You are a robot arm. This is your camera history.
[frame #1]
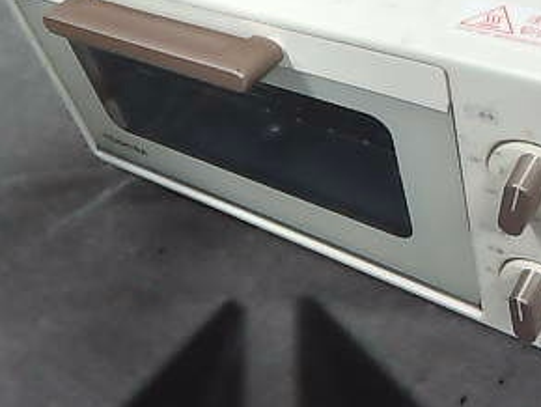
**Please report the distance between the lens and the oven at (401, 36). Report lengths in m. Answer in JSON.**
{"result_m": 0.320}

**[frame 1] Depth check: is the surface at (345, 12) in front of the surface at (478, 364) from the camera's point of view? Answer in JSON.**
{"result": true}

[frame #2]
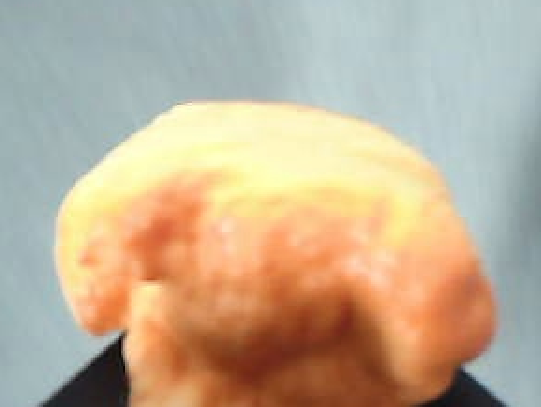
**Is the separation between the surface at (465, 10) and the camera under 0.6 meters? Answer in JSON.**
{"result": true}

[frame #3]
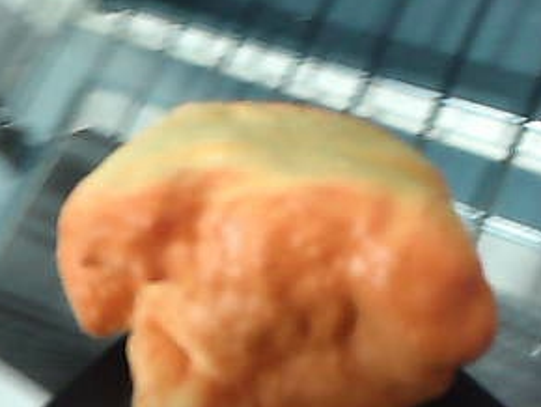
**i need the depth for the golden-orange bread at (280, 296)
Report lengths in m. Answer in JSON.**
{"result_m": 0.079}

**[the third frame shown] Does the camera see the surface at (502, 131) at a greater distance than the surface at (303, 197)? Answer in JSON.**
{"result": true}

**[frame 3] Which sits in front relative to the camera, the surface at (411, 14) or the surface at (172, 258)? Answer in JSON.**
{"result": "surface at (172, 258)"}

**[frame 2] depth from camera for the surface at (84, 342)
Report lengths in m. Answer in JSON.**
{"result_m": 0.310}

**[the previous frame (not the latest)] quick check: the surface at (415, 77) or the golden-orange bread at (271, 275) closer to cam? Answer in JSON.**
{"result": "golden-orange bread at (271, 275)"}

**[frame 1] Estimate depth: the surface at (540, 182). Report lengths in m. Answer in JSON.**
{"result_m": 0.314}

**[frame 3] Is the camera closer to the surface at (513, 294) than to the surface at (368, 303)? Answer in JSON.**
{"result": false}

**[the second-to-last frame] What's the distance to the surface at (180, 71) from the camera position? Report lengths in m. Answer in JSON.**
{"result_m": 0.312}

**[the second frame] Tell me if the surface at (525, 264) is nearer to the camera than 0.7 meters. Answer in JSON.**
{"result": true}

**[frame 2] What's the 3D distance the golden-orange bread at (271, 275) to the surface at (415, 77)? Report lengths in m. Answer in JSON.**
{"result_m": 0.216}

